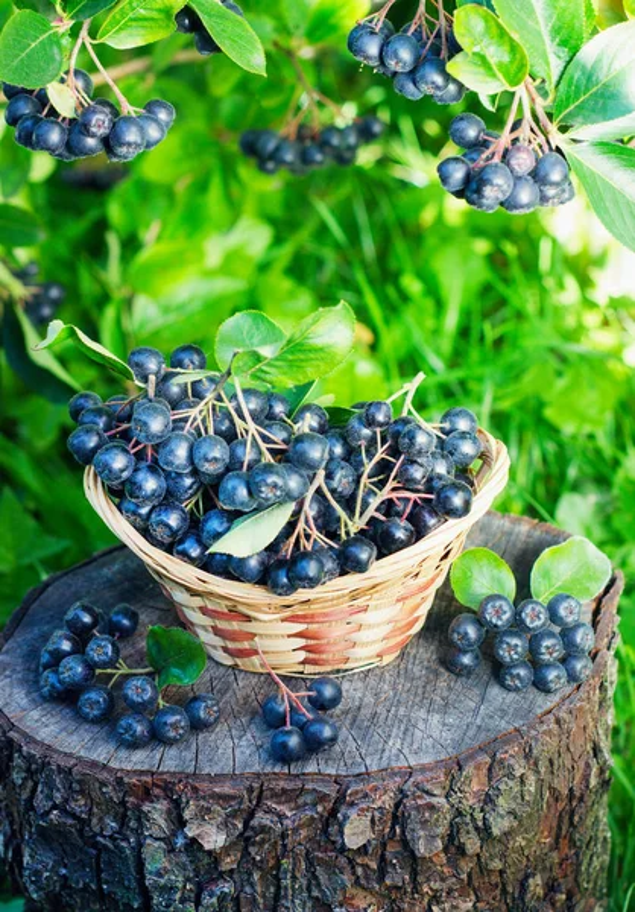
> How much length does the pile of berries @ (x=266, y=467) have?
about 0.130 m
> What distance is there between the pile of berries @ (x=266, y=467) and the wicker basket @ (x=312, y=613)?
about 0.058 m
